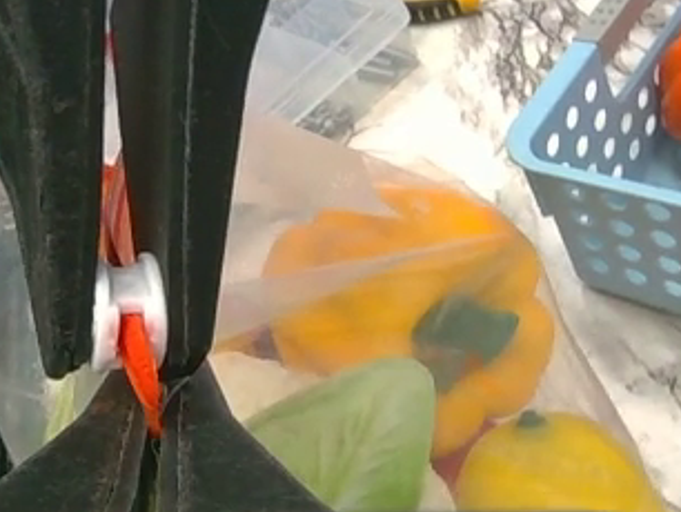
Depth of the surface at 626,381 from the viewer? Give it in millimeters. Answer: 352 millimeters
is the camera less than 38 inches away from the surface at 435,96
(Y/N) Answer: Y
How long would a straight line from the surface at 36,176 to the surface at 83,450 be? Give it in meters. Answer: 0.033 meters
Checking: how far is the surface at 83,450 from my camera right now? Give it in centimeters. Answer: 9.2 centimeters
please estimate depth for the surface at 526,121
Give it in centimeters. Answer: 33.7 centimeters
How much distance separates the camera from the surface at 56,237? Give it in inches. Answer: 4.0 inches
